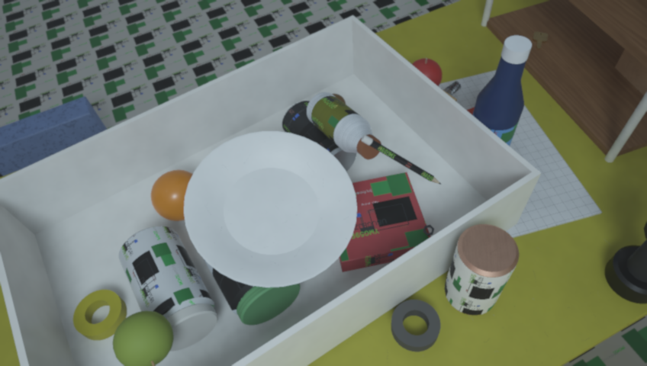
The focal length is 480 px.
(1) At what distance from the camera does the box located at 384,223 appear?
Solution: 659 millimeters
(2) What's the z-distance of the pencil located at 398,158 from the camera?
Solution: 610 millimeters
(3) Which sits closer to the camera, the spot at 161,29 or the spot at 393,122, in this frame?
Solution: the spot at 393,122
